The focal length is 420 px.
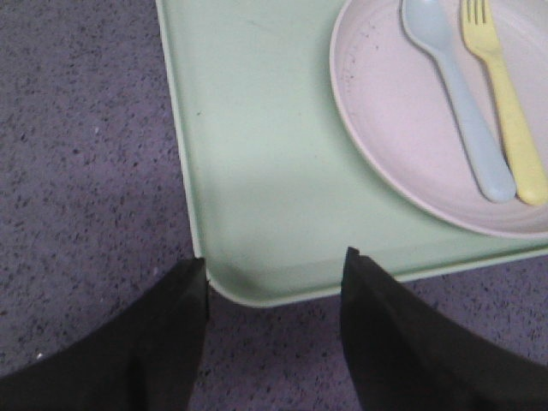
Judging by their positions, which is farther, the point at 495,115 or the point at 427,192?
the point at 495,115

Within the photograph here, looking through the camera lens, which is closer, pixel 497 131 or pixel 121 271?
pixel 121 271

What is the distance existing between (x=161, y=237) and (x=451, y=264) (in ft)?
0.529

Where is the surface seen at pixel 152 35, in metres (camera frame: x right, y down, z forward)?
(-0.075, -0.093, 0.261)

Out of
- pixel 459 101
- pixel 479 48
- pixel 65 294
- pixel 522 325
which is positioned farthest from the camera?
pixel 479 48

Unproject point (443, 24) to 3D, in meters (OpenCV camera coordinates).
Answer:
(0.116, -0.111, 0.290)

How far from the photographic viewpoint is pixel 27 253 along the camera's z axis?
0.205 m

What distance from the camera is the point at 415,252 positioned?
0.240 metres

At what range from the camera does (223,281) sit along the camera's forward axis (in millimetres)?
209

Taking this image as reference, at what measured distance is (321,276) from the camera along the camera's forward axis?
0.737 feet

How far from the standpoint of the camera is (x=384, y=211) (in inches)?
9.69

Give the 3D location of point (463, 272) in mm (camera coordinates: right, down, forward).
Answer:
(109, 50, 244)

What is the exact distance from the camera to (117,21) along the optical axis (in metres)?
0.260

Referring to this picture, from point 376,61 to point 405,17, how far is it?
39 millimetres

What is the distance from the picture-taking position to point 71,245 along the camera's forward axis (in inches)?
8.27

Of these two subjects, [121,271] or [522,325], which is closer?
[121,271]

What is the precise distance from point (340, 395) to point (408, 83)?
7.53 inches

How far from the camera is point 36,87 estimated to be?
9.26 inches

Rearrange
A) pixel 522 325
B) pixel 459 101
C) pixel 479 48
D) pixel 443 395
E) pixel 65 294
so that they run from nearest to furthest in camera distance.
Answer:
pixel 443 395, pixel 65 294, pixel 522 325, pixel 459 101, pixel 479 48

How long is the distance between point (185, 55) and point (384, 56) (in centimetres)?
12.9

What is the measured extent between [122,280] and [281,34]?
0.591 feet

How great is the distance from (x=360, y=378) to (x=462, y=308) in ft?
0.531

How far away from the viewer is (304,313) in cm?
21.9
